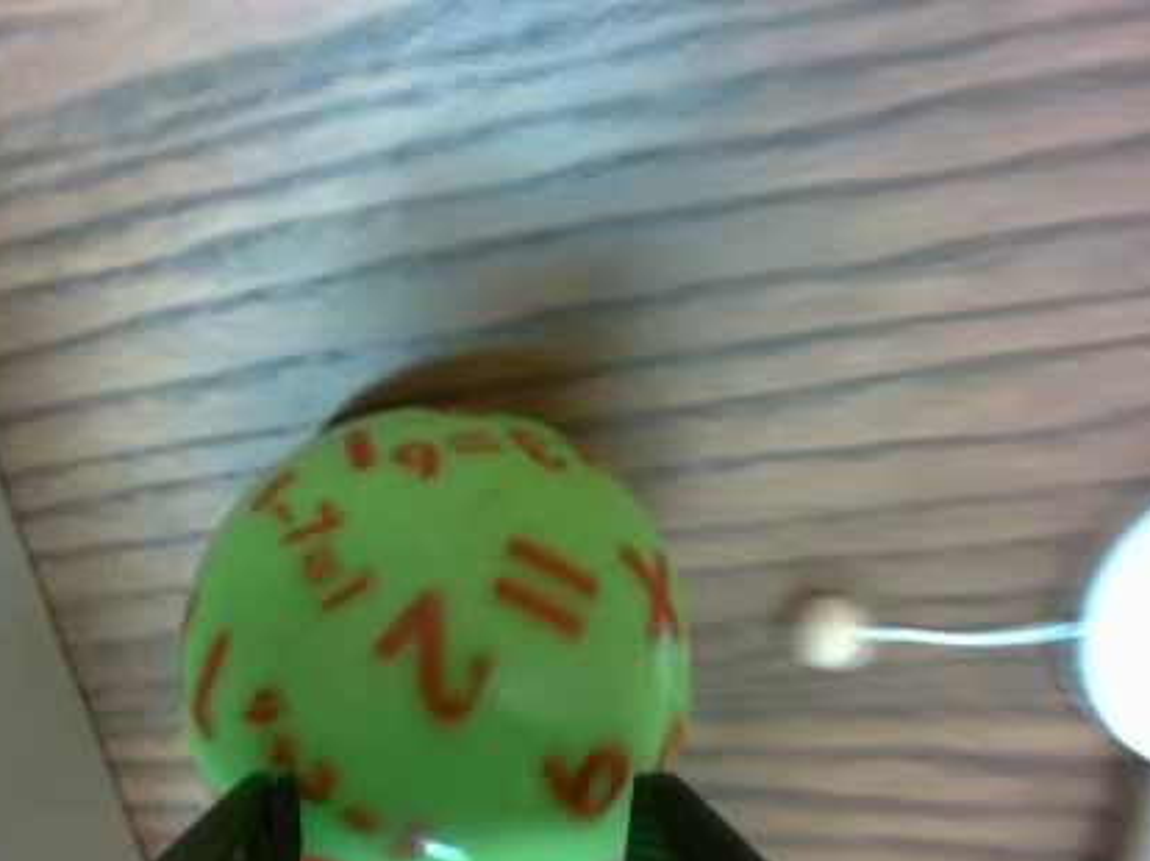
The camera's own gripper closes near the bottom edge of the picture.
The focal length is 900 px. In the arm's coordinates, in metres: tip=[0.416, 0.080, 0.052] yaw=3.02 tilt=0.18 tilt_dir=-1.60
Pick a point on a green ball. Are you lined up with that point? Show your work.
Green ball: pixel (440, 634)
Where the gripper would land: (445, 827)
Offset right in the picture ≈ -0.001 m
Offset up in the picture ≈ 0.022 m
Picture right, in the arm's axes = (cos(yaw), sin(yaw)) = (cos(3.02), sin(3.02)) = (-0.993, 0.121)
Picture up, in the arm's axes = (-sin(yaw), cos(yaw)) = (-0.121, -0.993)
Move = offset right × picture right + offset up × picture up = -0.001 × (-0.993, 0.121) + 0.022 × (-0.121, -0.993) = (-0.002, -0.022) m
Target = tip + move = (0.416, 0.080) + (-0.002, -0.022) = (0.414, 0.058) m
Length of the move = √((-0.002)² + (-0.022)²) = 0.022 m
Lined up (within 0.02 m)? 0.022 ≥ 0.02, so no
